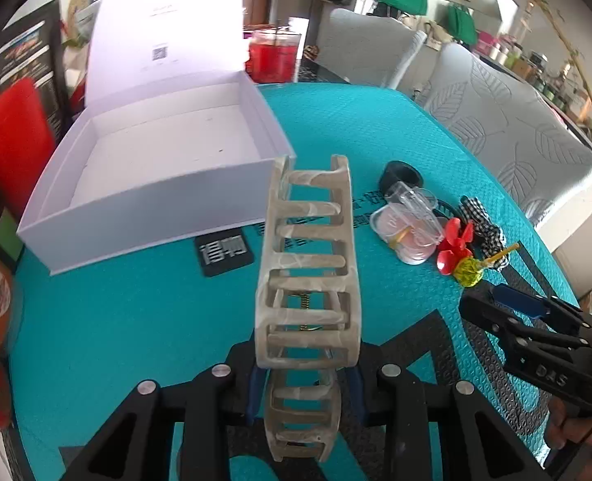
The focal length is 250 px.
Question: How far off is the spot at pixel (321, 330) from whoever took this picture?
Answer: About 79mm.

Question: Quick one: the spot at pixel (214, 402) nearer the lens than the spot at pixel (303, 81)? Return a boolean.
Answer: True

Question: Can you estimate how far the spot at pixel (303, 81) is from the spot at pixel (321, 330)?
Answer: About 495mm.

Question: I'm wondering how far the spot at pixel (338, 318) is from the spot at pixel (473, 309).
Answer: About 123mm.

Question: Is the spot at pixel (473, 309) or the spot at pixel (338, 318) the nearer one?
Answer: The spot at pixel (338, 318).

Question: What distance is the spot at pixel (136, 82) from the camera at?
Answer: About 225mm.

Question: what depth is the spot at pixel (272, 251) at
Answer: About 83mm.

